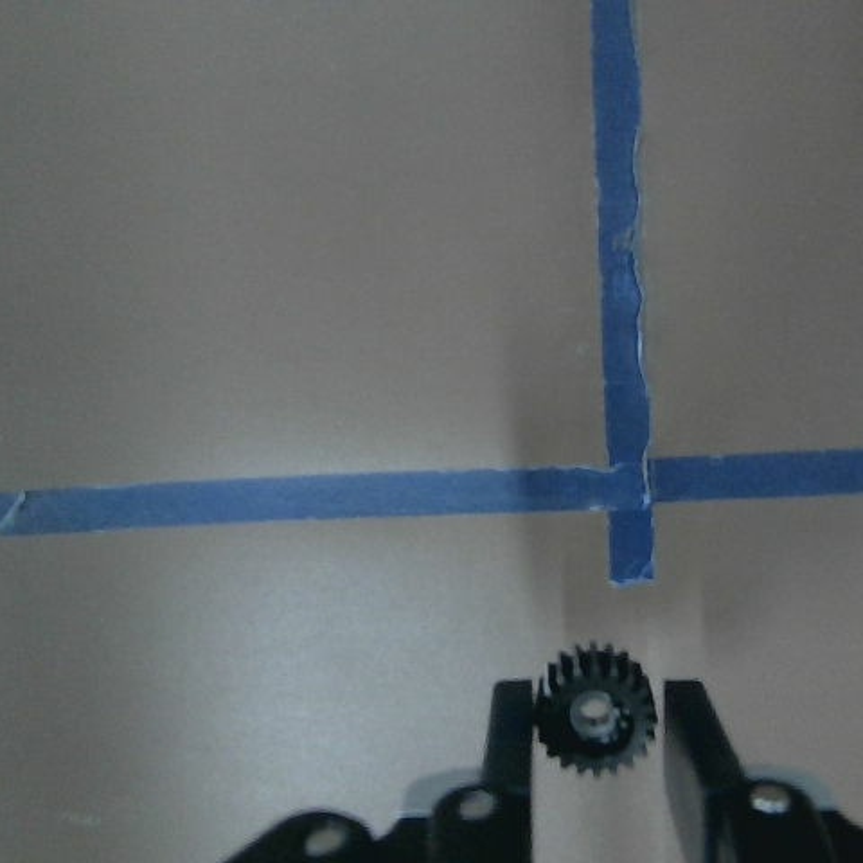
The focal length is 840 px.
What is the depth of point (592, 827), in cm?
19.2
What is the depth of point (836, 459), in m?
0.18
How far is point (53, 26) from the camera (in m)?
0.18
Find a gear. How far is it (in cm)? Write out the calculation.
Pixel: (594, 696)
Endpoints: (578, 646), (608, 768)
Apparent size = √((608 − 578)² + (768 − 646)²) = 126 px
Real size ≈ 2.1 cm
Depth = focal length × real size / apparent size = 840 × 2.1 / 126 = 14.0 cm
